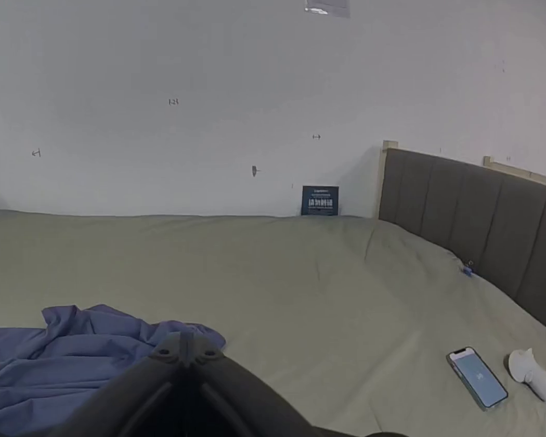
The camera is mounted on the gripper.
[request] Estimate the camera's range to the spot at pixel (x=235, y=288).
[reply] 648 mm
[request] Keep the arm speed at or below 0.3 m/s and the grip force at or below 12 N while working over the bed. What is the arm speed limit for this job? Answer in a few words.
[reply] 0.3 m/s
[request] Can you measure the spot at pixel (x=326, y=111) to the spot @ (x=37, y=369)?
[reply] 1296 mm
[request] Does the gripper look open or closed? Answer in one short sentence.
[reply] The gripper looks closed, with its fingertips close together.
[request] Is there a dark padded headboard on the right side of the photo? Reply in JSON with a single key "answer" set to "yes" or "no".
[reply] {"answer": "yes"}
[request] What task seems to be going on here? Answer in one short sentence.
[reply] The gripper seems to be handling or folding the blue cloth on the bed.
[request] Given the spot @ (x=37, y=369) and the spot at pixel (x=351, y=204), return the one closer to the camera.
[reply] the spot @ (x=37, y=369)
